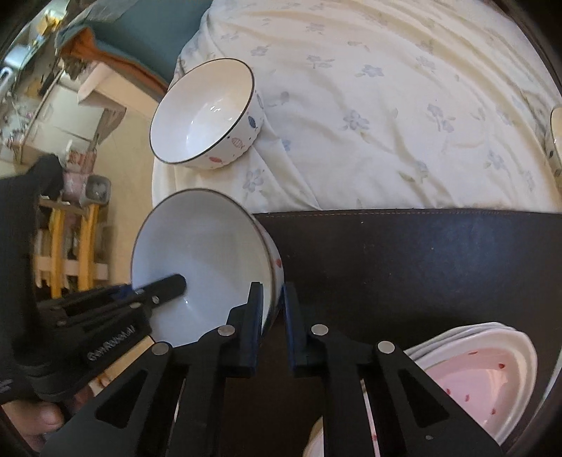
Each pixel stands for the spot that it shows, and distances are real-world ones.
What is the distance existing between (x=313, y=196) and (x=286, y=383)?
152 mm

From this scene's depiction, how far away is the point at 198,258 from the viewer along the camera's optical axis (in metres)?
0.160

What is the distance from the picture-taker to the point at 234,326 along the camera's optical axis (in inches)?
3.30

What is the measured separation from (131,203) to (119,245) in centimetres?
25.2

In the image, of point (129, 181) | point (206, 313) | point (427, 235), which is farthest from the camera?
point (129, 181)

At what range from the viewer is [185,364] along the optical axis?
0.204ft

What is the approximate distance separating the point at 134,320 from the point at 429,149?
23.7 centimetres

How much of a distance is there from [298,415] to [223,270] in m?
0.143

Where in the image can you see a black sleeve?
[20, 218]

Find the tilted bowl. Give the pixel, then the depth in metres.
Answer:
(203, 253), 0.159 metres

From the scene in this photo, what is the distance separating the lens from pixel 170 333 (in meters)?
0.131

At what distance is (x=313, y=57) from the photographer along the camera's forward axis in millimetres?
177

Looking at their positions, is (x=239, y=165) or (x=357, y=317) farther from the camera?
(x=239, y=165)

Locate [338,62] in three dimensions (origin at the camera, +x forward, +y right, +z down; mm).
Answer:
(167, 70, -181)

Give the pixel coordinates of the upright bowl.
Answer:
[207,113]

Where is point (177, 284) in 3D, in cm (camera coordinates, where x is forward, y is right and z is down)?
(15.1, -7.2, 3.8)

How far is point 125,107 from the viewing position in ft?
1.755

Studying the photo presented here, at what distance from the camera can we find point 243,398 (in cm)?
15.6

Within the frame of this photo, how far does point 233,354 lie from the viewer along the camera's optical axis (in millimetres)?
70

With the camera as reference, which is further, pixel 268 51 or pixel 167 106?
pixel 268 51

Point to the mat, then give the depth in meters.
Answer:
(422,264), 0.126 meters
